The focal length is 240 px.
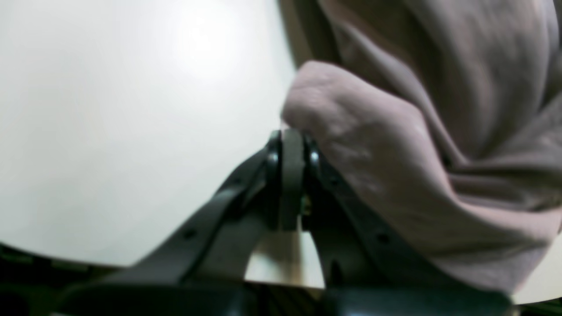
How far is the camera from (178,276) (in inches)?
1.98

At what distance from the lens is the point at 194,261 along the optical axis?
54 millimetres

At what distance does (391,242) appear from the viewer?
2.46 inches

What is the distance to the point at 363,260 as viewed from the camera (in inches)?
2.43
